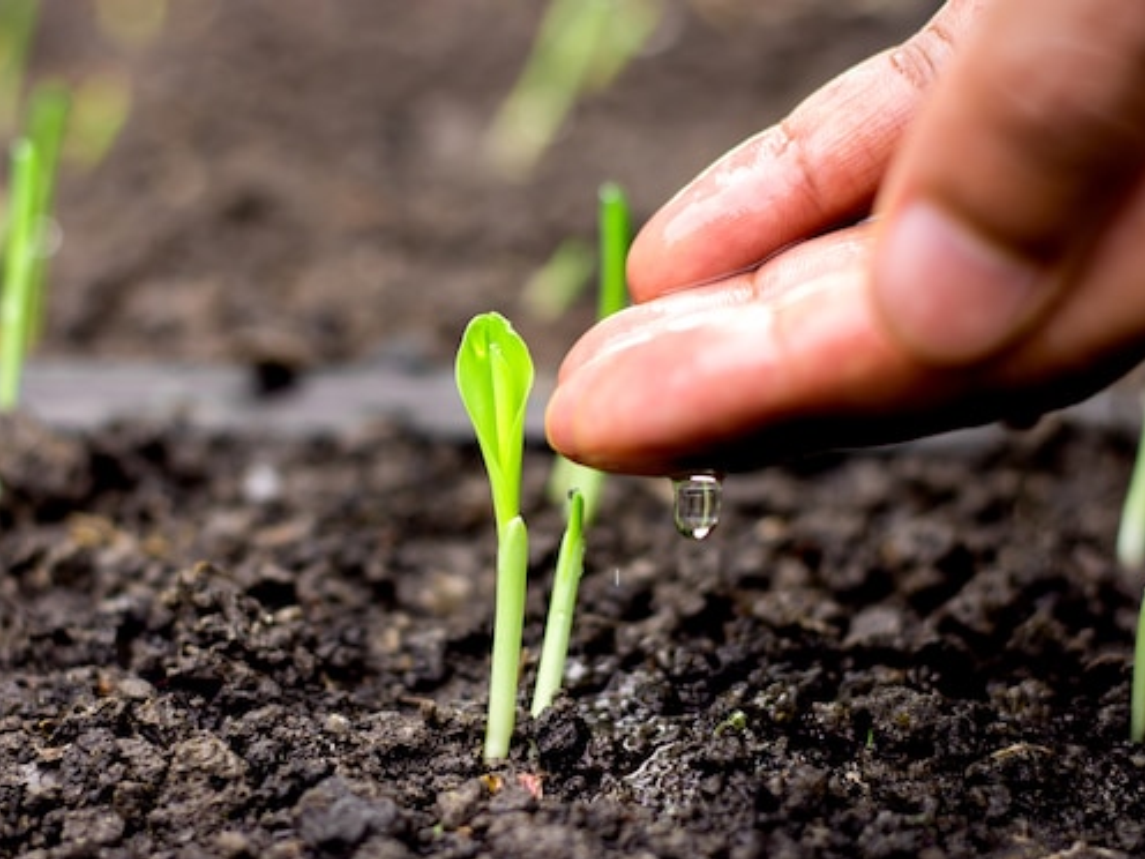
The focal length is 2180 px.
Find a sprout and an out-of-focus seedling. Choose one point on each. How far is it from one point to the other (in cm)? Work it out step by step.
Sprout: at (499, 444), depth ≈ 23.7 cm
Out-of-focus seedling: at (17, 278), depth ≈ 31.0 cm
Difference in the image plane ≈ 7.3 cm
Depth difference = 31.0 − 23.7 = 7.3 cm
Total distance = √(difference in the image plane² + depth difference²) = √(7.3² + 7.3²) = 10.3 cm
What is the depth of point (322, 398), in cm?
35.4
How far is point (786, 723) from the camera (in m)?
0.248
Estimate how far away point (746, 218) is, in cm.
25.6
